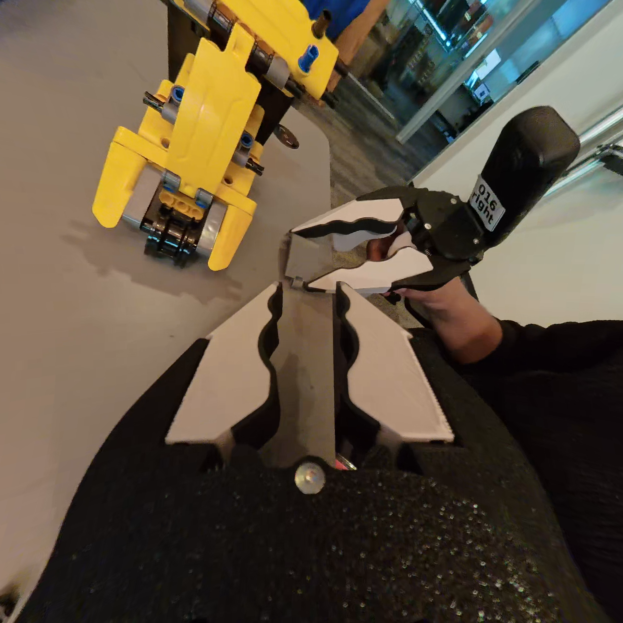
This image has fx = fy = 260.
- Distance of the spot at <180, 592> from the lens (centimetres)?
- About 3.9 cm from the camera.
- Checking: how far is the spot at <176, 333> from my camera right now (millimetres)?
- 142 mm.
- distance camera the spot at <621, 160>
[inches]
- I'd estimate 65.9 in.
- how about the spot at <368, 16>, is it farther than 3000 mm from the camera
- no
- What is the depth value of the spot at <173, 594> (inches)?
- Roughly 1.5 in from the viewpoint.
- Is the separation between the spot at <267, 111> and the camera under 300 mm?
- yes
